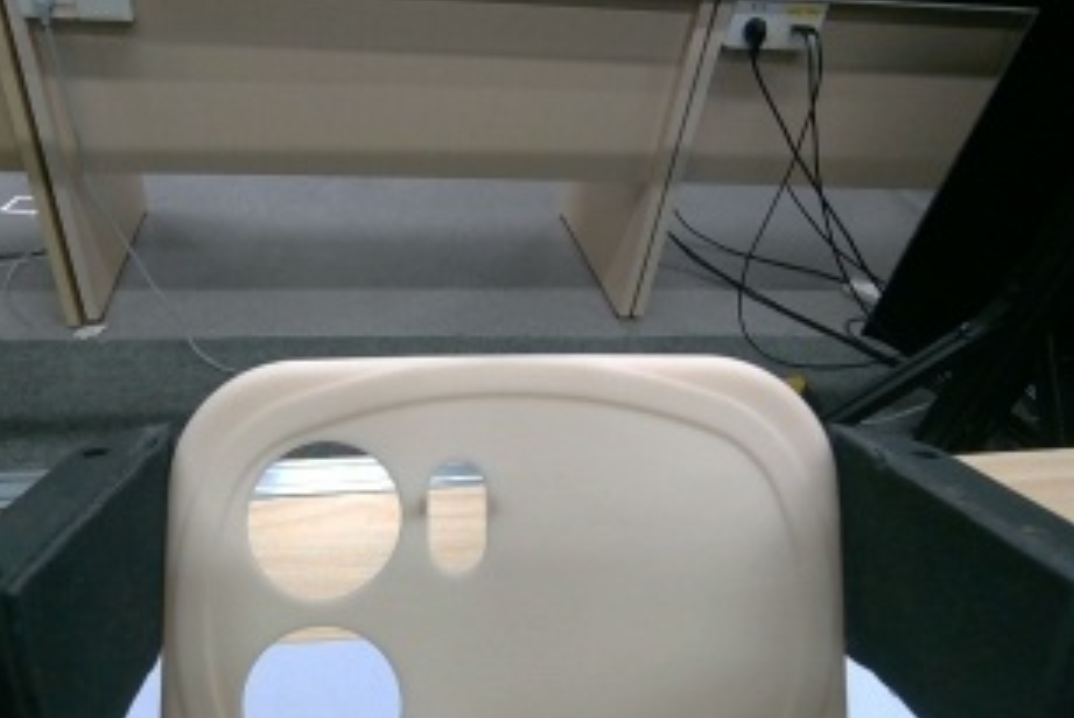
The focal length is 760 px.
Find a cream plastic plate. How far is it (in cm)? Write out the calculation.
Position in the image: (617, 663)
Edge pixels: (169, 591), (837, 591)
Size in the image = 837 - 169 = 668 px
Real size ~ 7.9 cm
Depth = focal length * real size / size in the image = 760 * 7.9 / 668 = 9.0 cm
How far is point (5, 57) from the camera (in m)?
1.230
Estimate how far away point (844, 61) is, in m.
1.347
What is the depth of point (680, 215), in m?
2.069
